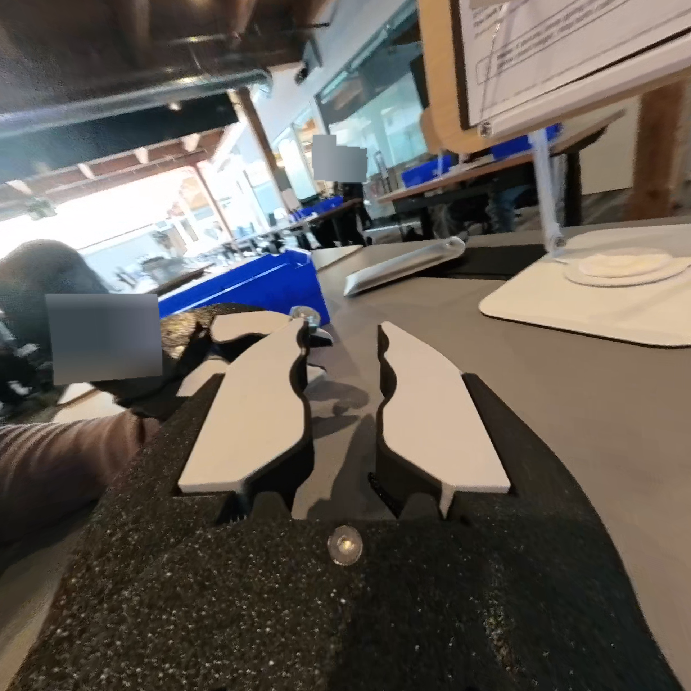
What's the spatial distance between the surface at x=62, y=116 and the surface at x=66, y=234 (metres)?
Straight line: 2.130 m.

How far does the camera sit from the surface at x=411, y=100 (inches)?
The depth is 154.5 in.

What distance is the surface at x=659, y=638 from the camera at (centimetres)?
Approximately 9.6 cm.

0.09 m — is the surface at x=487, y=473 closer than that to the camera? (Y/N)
Y

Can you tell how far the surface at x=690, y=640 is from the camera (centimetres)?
The camera is 9.3 cm from the surface at x=690, y=640.

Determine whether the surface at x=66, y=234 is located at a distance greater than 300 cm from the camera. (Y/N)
Y

